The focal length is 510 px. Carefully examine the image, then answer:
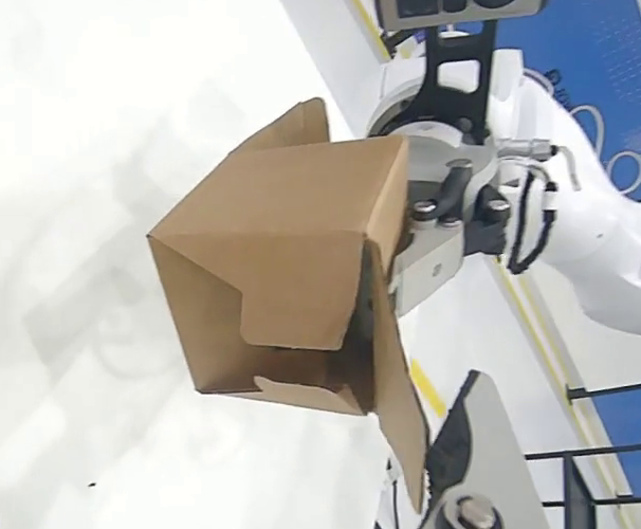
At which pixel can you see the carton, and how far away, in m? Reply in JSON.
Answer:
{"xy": [289, 261], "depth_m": 0.172}

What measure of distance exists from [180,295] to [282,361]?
5.1 cm

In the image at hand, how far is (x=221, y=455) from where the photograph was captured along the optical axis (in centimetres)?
35.5

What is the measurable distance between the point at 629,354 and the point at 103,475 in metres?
3.972

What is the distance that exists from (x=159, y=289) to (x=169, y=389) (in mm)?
73

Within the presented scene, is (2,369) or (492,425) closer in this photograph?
(492,425)

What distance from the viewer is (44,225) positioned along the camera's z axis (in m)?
0.290

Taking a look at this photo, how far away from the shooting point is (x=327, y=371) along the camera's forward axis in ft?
0.664

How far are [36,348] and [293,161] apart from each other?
0.571ft

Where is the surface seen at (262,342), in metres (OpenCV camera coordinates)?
(-0.021, 0.028, 0.186)

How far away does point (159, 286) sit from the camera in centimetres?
35.5

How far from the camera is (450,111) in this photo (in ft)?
1.020

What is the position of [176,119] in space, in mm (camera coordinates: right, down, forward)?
(-120, -123, 433)

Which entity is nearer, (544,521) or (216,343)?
(544,521)

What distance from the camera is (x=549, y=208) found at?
1.056 ft

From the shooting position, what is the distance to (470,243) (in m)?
0.235

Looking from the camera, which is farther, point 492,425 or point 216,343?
point 216,343

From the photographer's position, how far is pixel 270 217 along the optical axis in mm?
179
